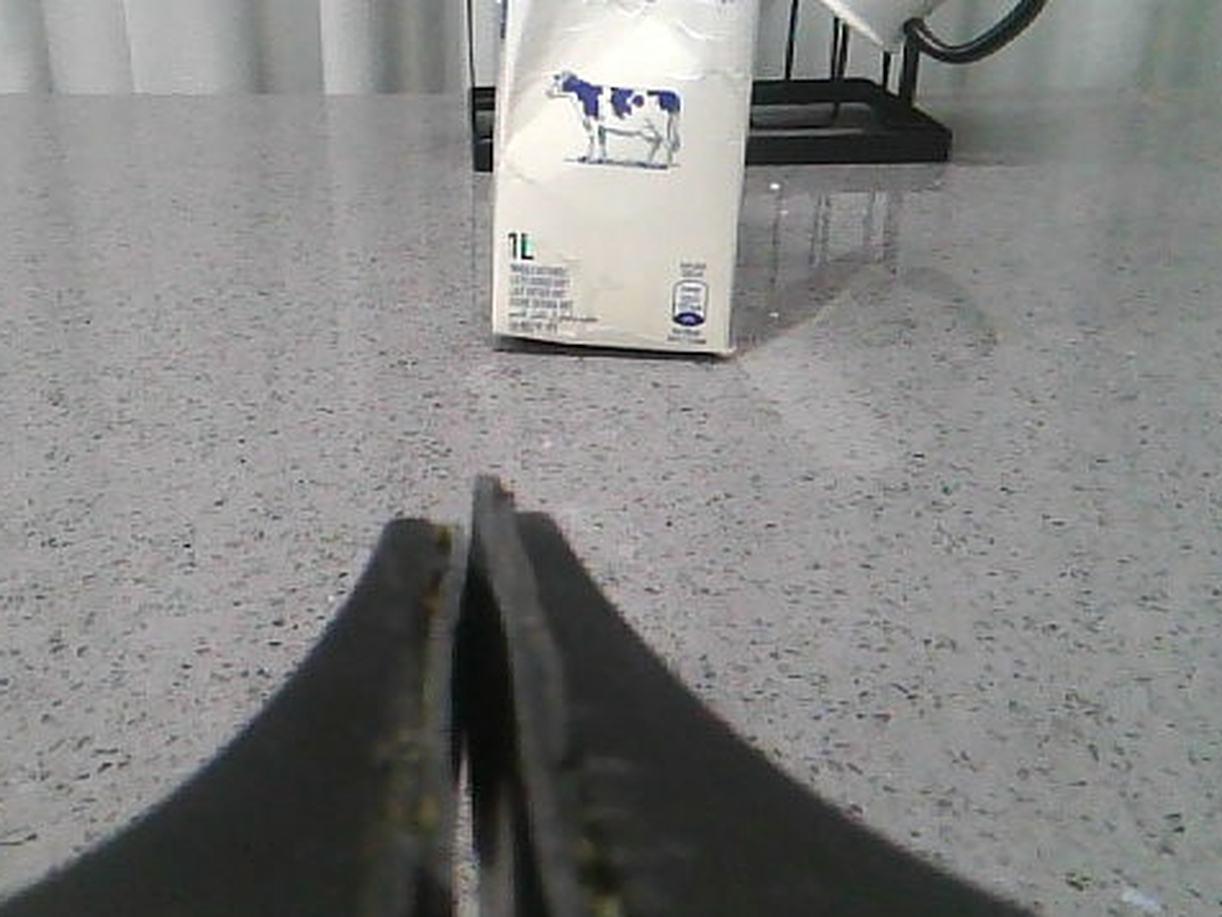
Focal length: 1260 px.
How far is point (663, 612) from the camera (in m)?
0.269
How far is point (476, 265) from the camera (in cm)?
47.8
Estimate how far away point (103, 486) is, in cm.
32.4
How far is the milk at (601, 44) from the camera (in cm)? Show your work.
Actual size: about 7.1 cm
Opposite edges: (501, 36), (752, 57)
Apparent size = sqrt((752 - 501)^2 + (57 - 36)^2) = 252 px
Distance from the camera = focal length * actual size / apparent size = 1260 * 7.1 / 252 = 35.5 cm
